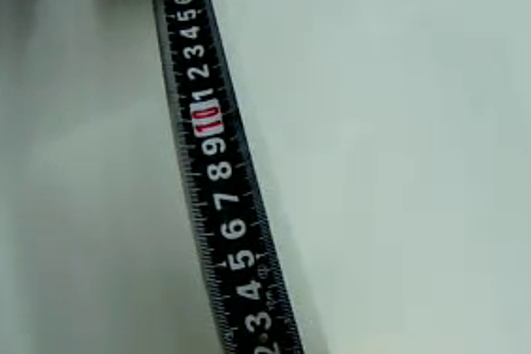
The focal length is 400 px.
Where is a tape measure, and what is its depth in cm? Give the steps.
Location: (241, 275)
Endpoints: (188, 201), (256, 183)
Span in the image = sqrt((256 - 188)^2 + (201 - 183)^2) = 70 px
Physical span: about 2.2 cm
Depth = focal length * physical span / span in the image = 400 * 2.2 / 70 = 12.6 cm
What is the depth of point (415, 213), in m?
0.136
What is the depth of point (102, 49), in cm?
15.6
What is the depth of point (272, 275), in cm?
11.9
